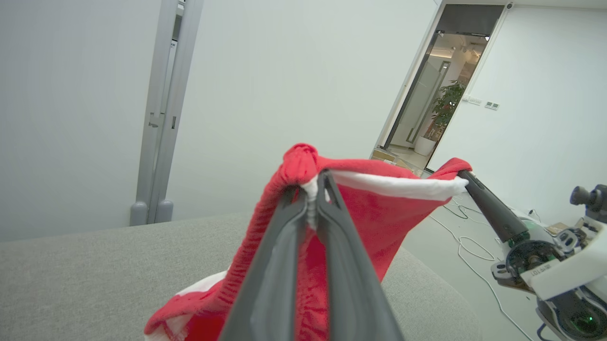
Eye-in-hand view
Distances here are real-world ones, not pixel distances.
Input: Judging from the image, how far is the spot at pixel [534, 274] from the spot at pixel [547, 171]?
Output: around 3.74 metres
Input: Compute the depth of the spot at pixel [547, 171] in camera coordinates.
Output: around 2.69 metres
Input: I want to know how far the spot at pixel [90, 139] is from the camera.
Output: around 0.52 metres
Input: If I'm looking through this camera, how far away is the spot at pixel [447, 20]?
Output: around 3.59 metres
